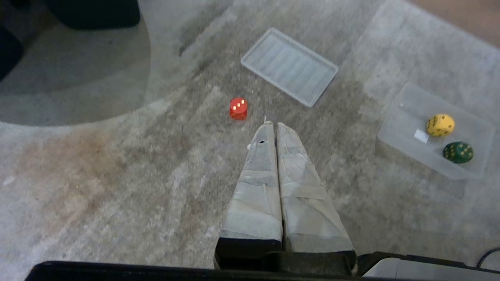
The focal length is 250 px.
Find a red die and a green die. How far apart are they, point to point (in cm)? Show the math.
Red die: at (238, 104), depth ≈ 70.5 cm
Green die: at (457, 151), depth ≈ 69.6 cm
Difference in the image plane ≈ 62.2 cm
Depth difference = 70.5 − 69.6 = 0.9 cm
Total distance = √(difference in the image plane² + depth difference²) = √(62.2² + 0.9²) = 62.2 cm
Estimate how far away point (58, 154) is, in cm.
68.7
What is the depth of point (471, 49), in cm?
89.0
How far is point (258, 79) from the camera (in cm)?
79.7
